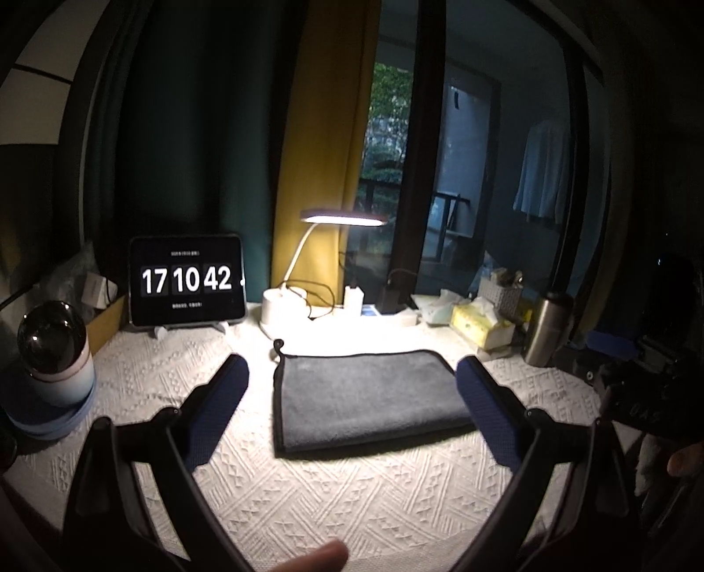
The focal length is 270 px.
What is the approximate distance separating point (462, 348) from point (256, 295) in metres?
0.489

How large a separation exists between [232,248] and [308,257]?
0.167m

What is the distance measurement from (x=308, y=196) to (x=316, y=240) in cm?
9.2

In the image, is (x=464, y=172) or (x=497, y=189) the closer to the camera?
(x=497, y=189)

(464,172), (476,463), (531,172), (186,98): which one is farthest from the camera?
(464,172)

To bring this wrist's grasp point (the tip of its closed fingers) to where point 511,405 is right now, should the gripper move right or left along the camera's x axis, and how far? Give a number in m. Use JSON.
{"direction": "right", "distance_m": 0.054}

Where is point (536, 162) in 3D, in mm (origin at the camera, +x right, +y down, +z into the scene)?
(1401, -916, 1523)

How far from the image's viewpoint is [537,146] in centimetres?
147.2

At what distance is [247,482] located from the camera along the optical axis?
0.217 metres

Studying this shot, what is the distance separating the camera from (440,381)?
0.414 m

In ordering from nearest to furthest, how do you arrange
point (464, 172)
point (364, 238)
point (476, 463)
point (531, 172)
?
point (476, 463)
point (364, 238)
point (531, 172)
point (464, 172)

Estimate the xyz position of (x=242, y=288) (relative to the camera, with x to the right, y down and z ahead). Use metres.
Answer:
(-0.224, 0.009, 0.535)

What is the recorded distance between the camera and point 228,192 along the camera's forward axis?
49.9 cm

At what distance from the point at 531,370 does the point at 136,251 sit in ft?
2.814

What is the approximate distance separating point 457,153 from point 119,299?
2829 millimetres

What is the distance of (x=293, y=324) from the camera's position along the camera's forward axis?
0.547 m

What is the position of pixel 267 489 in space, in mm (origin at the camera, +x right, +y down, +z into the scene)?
(-87, 217, 215)

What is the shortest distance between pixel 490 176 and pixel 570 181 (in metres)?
1.407

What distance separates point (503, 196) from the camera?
2.009m

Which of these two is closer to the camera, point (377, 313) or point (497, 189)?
point (377, 313)

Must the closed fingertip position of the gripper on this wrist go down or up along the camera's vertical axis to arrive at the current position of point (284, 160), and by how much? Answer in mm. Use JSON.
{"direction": "up", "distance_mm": 280}

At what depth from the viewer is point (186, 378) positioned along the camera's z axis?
1.130 ft

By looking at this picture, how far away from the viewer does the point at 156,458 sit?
0.048 meters

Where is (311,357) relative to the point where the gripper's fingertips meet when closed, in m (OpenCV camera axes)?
(-0.067, 0.093, 0.330)

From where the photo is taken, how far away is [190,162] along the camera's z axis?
452 millimetres

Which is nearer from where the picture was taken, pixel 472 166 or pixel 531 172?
pixel 531 172

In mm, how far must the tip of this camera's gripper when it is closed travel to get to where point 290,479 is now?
217
